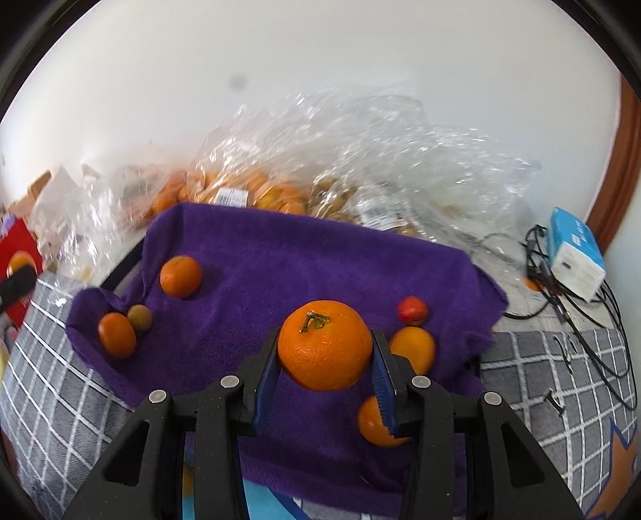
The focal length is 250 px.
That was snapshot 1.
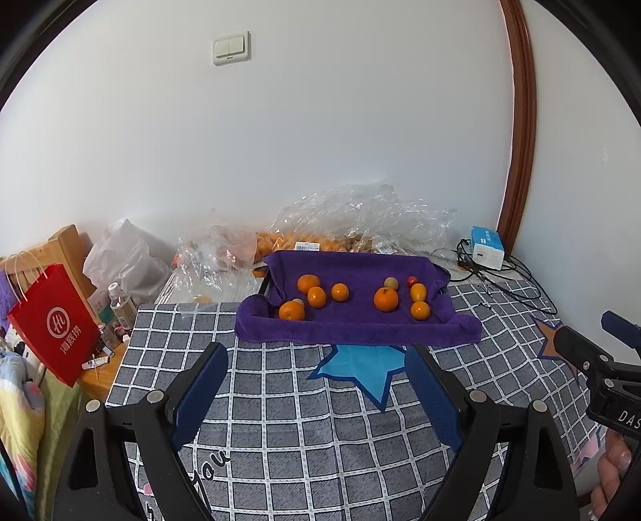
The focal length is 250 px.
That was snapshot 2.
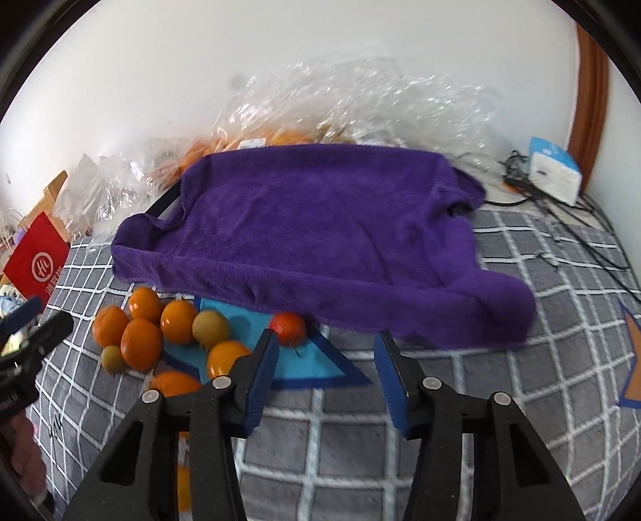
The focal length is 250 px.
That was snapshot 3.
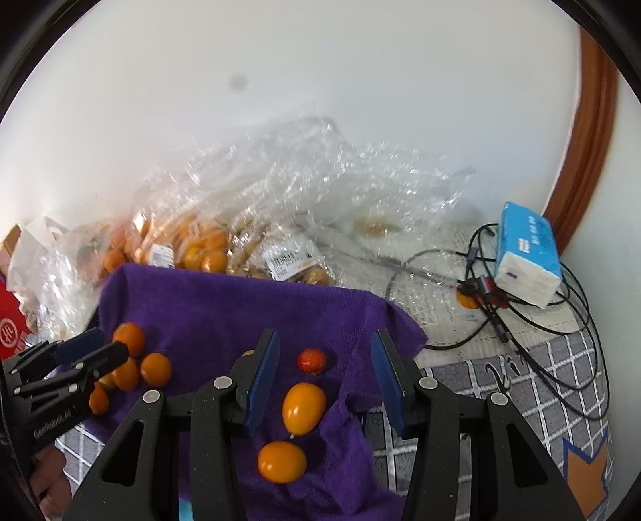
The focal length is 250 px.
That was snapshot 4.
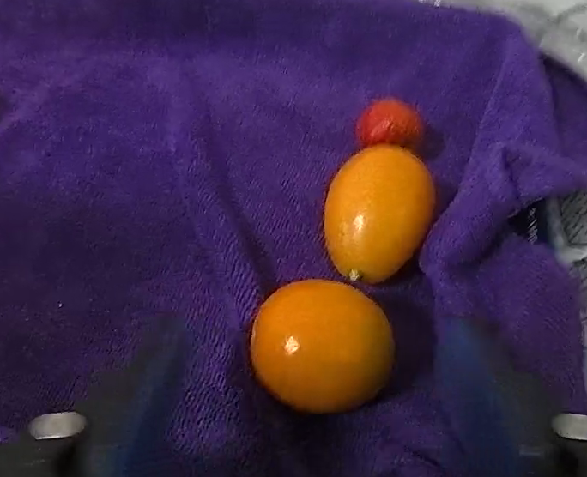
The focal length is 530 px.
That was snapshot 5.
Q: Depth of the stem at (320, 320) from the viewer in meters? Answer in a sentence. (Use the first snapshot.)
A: The stem at (320, 320) is at a depth of 0.095 meters.
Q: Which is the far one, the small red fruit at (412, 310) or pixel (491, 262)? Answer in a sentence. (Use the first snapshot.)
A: As for the small red fruit at (412, 310) and pixel (491, 262), the farther away is pixel (491, 262).
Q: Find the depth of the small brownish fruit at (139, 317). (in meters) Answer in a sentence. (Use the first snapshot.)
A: Along the camera's viewing axis, the small brownish fruit at (139, 317) is 0.161 meters out.
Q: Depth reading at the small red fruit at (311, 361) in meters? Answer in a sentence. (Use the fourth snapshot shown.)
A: Measured from the camera, the small red fruit at (311, 361) is 0.188 meters away.
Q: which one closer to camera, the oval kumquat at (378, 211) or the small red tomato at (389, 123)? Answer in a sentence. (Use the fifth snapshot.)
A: Between the small red tomato at (389, 123) and the oval kumquat at (378, 211), the nearer to the camera turns out to be the oval kumquat.
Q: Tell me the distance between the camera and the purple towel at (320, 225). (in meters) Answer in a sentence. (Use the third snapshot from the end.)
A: The image puts the purple towel at (320, 225) at a depth of 0.219 meters.
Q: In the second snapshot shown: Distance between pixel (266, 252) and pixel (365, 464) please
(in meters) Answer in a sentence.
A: The segment joining pixel (266, 252) and pixel (365, 464) has a length of 0.472 meters.
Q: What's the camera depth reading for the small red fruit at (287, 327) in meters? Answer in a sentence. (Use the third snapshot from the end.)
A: In camera coordinates, the small red fruit at (287, 327) has a depth of 0.143 meters.
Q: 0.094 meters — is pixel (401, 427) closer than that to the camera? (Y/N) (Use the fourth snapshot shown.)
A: Y
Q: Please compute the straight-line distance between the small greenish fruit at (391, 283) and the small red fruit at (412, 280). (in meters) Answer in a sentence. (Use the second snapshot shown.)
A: The 3D distance between the small greenish fruit at (391, 283) and the small red fruit at (412, 280) comes to 0.048 meters.
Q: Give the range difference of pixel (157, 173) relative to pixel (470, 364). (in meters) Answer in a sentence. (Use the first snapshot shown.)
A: Along the optical axis, pixel (157, 173) lies beyond pixel (470, 364) by 0.159 meters.
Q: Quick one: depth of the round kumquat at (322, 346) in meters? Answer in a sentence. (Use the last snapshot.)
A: The round kumquat at (322, 346) sits 0.115 meters from the camera.
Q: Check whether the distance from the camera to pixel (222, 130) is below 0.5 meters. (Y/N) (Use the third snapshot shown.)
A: Y
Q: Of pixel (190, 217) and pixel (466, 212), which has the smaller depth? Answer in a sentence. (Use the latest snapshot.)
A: From the camera's viewpoint, the closer of pixel (190, 217) and pixel (466, 212) is pixel (466, 212).
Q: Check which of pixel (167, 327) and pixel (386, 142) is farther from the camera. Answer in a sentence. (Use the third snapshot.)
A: Checking pixel (167, 327) against pixel (386, 142), the farther from the camera turns out to be pixel (386, 142).
